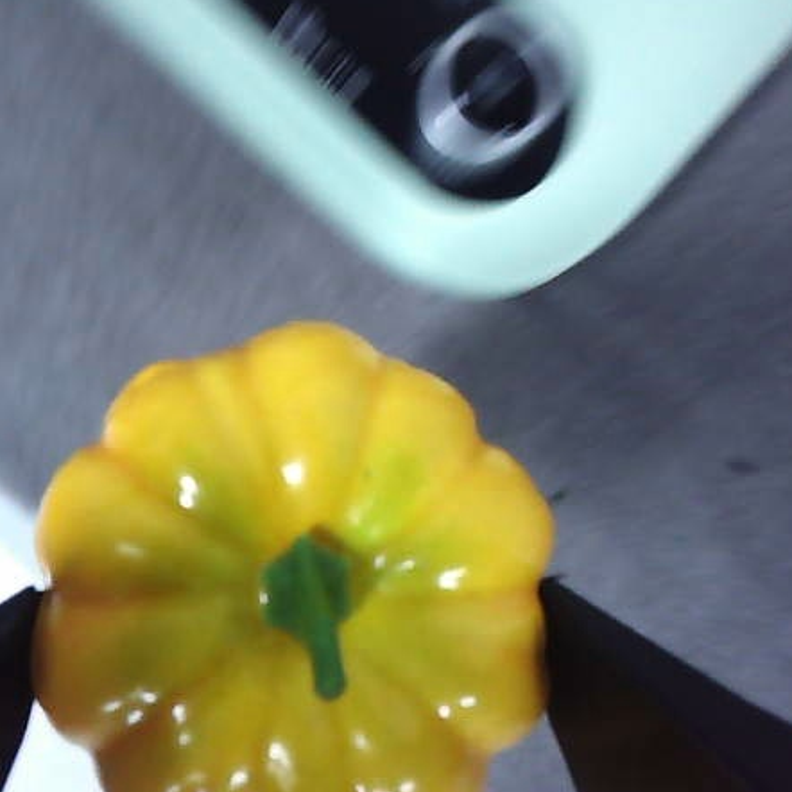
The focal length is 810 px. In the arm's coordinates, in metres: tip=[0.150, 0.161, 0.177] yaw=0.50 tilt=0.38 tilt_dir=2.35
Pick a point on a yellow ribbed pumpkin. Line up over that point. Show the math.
Yellow ribbed pumpkin: pixel (296, 590)
Where the gripper would land: (293, 610)
Gap right in the picture ≈ 0.003 m
Gap up in the picture ≈ 0.010 m
Picture right, in the arm's axes = (cos(yaw), sin(yaw)) = (cos(0.50), sin(0.50)) = (0.878, 0.479)
Picture up, in the arm's axes = (-sin(yaw), cos(yaw)) = (-0.479, 0.878)
Move = gap right × picture right + gap up × picture up = 0.003 × (0.878, 0.479) + 0.010 × (-0.479, 0.878) = (-0.002, 0.010) m
Target = tip + move = (0.150, 0.161) + (-0.002, 0.010) = (0.148, 0.171) m
Length of the move = √((-0.002)² + 0.010²) = 0.010 m
Lined up to begin with (within 0.02 m)? 0.010 < 0.02, so yes
